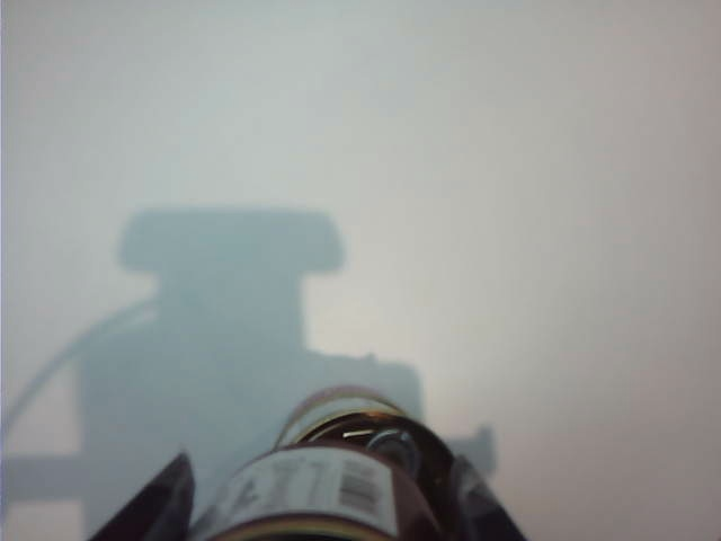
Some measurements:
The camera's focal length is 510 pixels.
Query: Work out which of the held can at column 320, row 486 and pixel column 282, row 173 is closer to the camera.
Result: held can at column 320, row 486
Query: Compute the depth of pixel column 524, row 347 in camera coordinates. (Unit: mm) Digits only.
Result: 211
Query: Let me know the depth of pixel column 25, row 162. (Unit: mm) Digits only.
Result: 199
